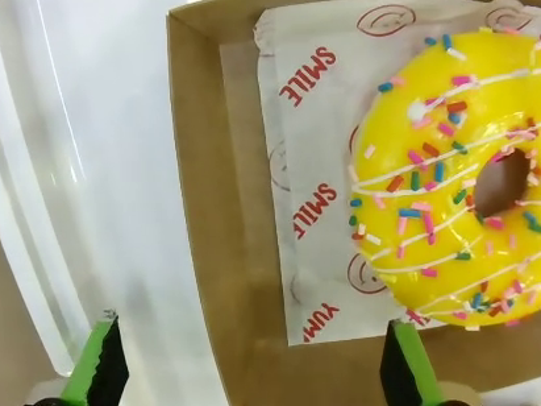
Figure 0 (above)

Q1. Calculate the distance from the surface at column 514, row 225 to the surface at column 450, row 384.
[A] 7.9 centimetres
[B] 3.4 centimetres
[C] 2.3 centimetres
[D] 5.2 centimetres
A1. D

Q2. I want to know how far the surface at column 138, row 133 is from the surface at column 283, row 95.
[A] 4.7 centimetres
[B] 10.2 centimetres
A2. A

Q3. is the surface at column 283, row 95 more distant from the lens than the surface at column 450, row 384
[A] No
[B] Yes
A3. B

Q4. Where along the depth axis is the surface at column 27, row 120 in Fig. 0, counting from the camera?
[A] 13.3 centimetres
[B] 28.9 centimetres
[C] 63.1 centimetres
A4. A

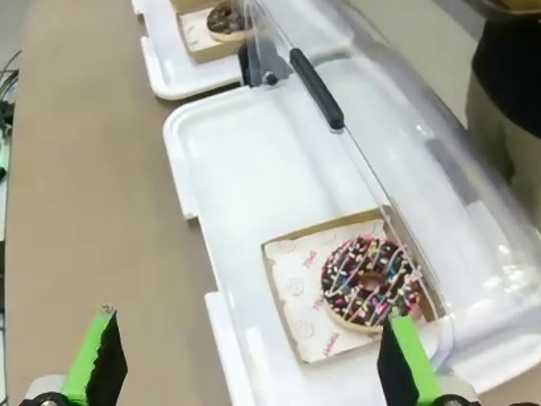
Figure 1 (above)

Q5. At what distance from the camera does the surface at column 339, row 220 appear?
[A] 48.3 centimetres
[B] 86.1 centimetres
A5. A

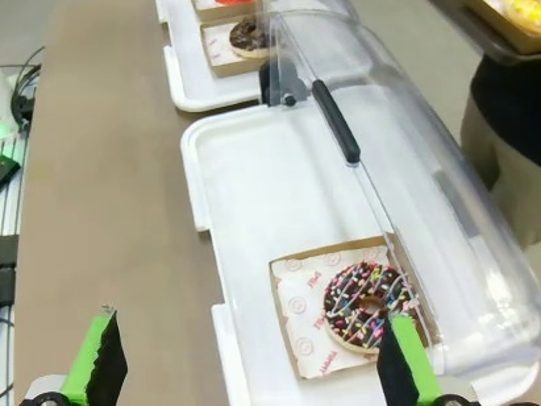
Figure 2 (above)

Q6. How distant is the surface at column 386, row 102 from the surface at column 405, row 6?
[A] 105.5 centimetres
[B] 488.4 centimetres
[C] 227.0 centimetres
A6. C

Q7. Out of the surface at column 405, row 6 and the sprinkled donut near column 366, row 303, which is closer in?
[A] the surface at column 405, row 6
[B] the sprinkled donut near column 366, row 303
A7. B

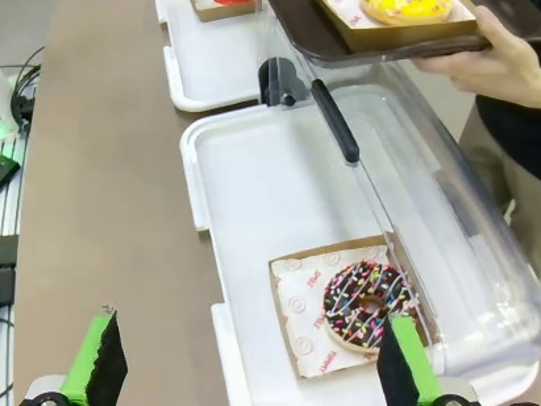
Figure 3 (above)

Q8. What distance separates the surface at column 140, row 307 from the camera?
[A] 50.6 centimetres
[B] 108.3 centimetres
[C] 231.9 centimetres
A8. A

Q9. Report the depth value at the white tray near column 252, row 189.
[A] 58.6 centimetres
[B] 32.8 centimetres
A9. A

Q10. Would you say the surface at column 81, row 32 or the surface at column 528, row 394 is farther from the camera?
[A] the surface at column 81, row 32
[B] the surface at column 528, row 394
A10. A

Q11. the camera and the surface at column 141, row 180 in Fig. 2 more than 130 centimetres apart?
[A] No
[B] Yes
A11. A

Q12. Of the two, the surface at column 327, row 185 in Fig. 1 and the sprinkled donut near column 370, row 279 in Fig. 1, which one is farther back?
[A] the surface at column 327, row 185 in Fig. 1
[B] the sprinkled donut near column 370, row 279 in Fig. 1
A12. A

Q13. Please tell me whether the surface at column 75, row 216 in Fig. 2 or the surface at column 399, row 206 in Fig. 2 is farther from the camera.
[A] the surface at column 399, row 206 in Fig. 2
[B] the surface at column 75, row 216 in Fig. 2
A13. B

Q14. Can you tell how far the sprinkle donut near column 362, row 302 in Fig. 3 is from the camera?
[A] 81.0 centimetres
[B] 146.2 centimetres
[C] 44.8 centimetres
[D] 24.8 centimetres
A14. C

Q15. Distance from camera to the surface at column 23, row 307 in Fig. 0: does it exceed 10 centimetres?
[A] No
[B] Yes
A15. B

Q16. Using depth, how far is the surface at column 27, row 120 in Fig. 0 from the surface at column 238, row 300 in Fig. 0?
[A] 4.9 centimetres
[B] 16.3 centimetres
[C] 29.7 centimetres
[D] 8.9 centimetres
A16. D

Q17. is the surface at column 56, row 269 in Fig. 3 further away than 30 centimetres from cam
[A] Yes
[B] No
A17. A

